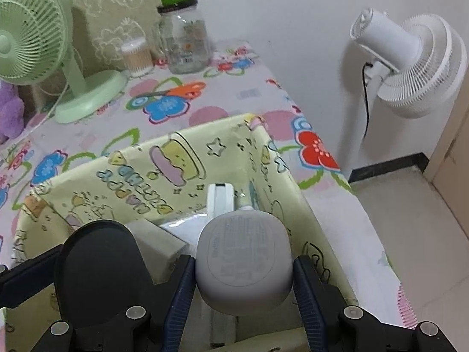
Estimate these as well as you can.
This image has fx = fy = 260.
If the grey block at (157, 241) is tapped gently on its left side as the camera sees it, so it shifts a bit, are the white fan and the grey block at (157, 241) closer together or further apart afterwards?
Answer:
closer together
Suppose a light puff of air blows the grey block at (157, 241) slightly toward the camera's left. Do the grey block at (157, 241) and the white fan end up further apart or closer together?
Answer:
further apart
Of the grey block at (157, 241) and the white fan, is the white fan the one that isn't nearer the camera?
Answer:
yes
